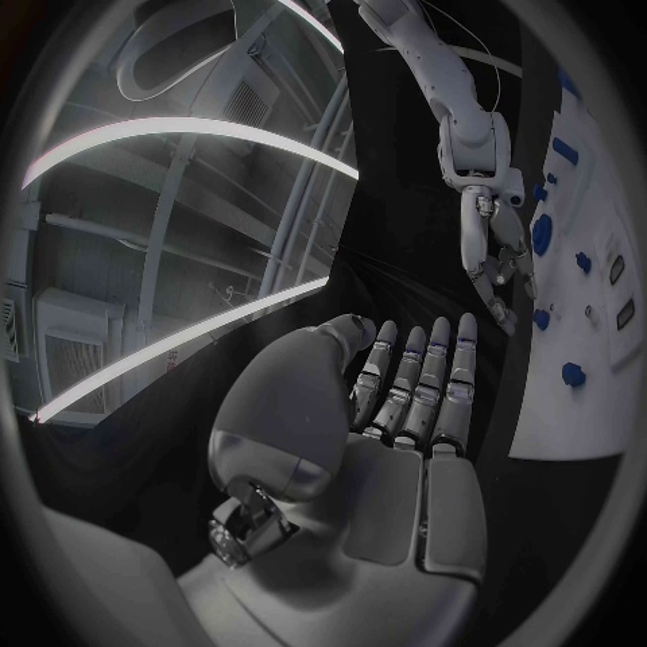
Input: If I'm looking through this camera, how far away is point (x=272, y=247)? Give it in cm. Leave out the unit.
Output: 248.2
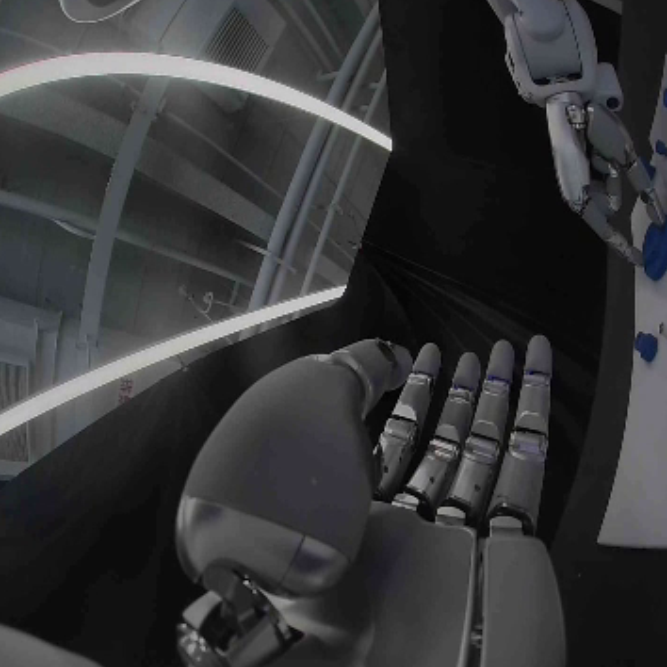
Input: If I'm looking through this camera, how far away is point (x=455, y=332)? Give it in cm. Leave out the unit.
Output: 96.4
